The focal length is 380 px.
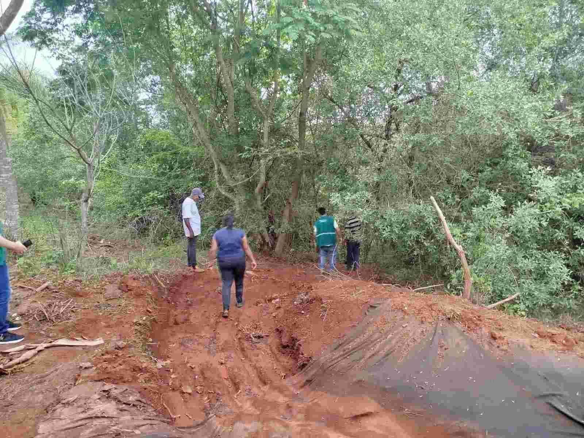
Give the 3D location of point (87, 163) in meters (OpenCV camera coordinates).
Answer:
(-3.65, -1.00, 6.86)

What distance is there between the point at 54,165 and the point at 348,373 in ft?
43.2

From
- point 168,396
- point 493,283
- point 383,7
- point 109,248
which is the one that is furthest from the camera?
point 109,248

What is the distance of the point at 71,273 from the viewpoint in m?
6.70

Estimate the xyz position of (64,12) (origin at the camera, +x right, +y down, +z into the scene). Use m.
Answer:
(-6.74, -6.11, 11.34)

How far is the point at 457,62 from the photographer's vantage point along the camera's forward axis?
7.16m

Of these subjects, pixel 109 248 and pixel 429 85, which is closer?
pixel 429 85

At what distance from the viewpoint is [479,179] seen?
25.4ft

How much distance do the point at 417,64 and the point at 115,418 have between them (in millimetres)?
7522

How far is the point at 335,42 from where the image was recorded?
8336 millimetres

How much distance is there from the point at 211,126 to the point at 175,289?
184 inches

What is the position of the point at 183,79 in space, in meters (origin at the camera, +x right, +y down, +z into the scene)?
(-2.72, -3.51, 9.61)

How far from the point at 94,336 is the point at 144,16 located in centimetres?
671

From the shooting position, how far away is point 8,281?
14.9ft

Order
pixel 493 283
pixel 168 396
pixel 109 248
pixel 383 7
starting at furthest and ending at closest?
pixel 109 248
pixel 383 7
pixel 493 283
pixel 168 396

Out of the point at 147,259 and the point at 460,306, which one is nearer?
the point at 460,306

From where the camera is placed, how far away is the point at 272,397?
4348 mm

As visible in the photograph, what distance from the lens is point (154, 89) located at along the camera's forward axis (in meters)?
13.6

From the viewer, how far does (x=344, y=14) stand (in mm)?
7062

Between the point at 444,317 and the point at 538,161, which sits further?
the point at 538,161

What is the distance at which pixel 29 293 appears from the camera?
577 centimetres

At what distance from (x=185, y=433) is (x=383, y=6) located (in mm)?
8403

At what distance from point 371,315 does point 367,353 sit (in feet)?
2.05
